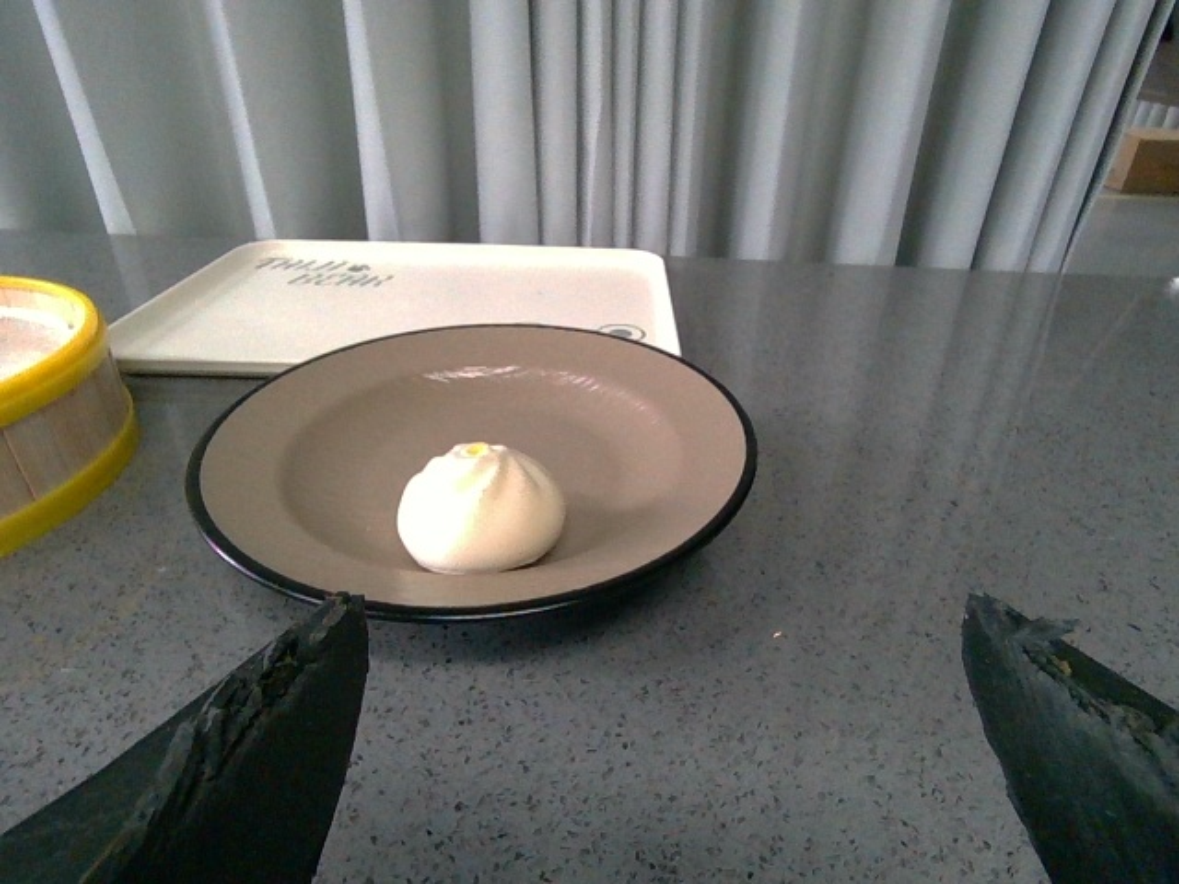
1. Measure the straight-line distance from the cream tray near (463, 297) to the yellow-rimmed wooden steamer basket near (46, 415).
335 millimeters
2. What's the actual width across the white bun?
56 millimeters
3. Which is nearer to the camera, would you say: the white bun or the beige plate?
The white bun
4. What is the distance between the camera and the cream tray?
602 millimeters
5. Measure the straight-line distance from the beige plate near (608, 433) to the white bun near (481, 511).
128 millimeters
6. Find the depth of the yellow-rimmed wooden steamer basket.
314 millimeters
